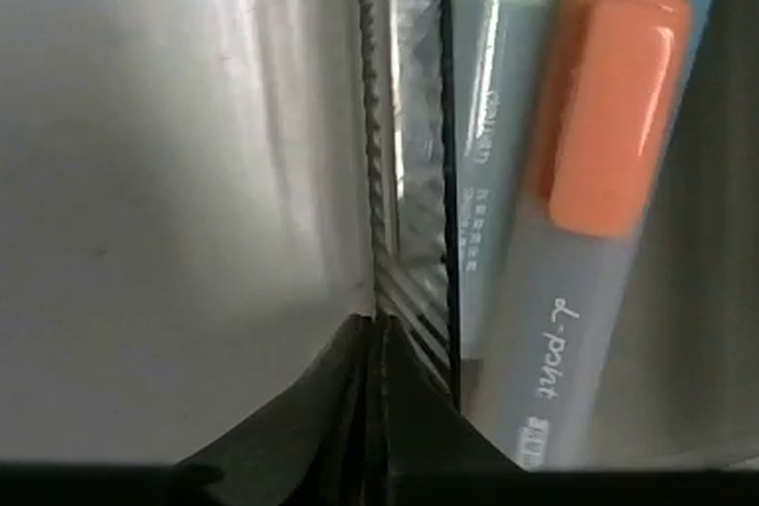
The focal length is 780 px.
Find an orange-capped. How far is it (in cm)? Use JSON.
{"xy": [623, 28], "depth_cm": 12.8}
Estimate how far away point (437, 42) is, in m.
0.14
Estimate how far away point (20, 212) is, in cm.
14.7
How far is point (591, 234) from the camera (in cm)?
13.9
